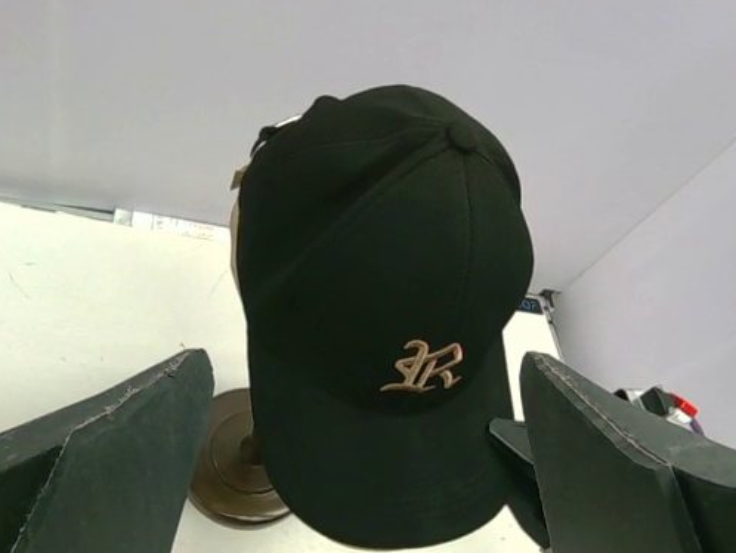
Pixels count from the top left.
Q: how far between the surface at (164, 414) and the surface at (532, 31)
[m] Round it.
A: 0.63 meters
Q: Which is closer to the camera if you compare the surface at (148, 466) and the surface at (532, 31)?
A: The surface at (148, 466)
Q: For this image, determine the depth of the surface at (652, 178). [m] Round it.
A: 0.83 meters
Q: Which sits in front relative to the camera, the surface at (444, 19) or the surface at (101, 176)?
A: The surface at (444, 19)
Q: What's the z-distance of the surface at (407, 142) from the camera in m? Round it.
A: 0.27 meters
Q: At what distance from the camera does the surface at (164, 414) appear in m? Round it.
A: 0.12 meters
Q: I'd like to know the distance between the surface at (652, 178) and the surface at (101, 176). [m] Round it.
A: 0.75 meters
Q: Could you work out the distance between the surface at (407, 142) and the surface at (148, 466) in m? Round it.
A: 0.20 meters
